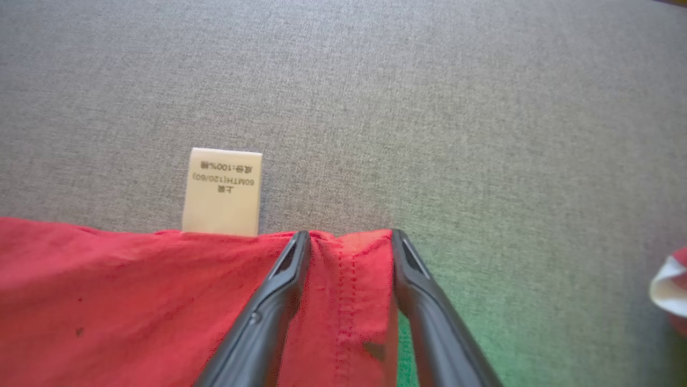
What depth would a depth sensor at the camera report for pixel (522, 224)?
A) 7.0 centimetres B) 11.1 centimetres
B

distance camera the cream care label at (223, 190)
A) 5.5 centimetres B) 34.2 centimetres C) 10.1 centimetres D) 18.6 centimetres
C

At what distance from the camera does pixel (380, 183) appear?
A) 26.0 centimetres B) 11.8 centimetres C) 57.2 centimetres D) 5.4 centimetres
B

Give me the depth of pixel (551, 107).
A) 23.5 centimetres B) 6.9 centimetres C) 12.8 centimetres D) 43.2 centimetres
C

